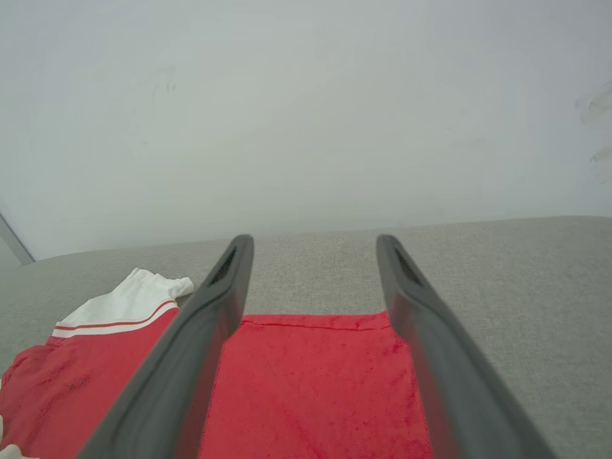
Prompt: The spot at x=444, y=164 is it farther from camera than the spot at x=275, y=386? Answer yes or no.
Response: Yes

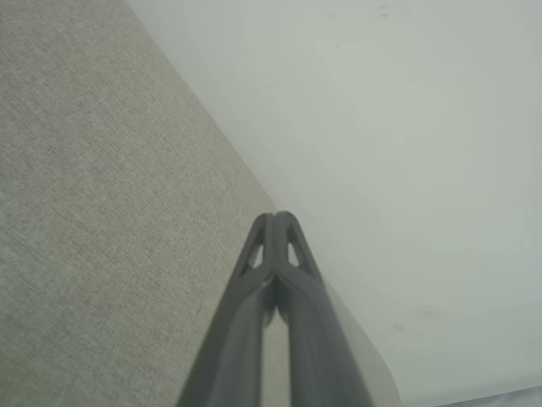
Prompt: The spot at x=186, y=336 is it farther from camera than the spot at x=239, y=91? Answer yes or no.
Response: No

